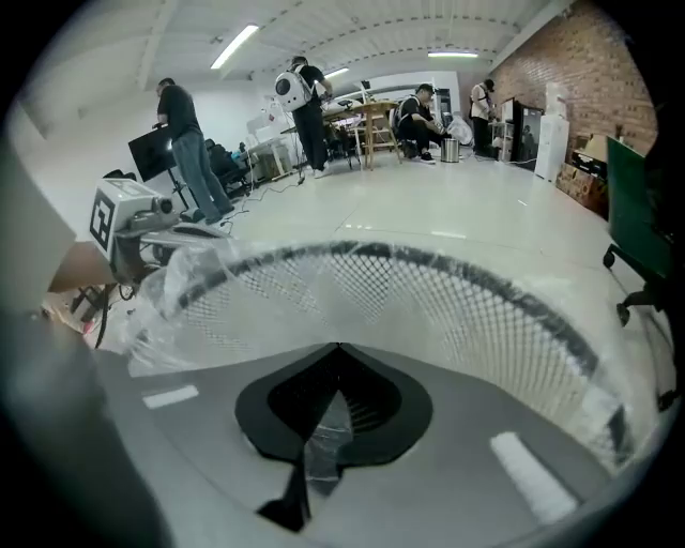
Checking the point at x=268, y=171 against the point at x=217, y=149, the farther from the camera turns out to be the point at x=268, y=171.
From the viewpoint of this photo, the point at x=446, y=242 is 473 mm away.
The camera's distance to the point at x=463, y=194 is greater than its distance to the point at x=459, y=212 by 156 mm.
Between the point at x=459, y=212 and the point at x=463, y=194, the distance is 305 mm.
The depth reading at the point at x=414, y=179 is 1124 mm.
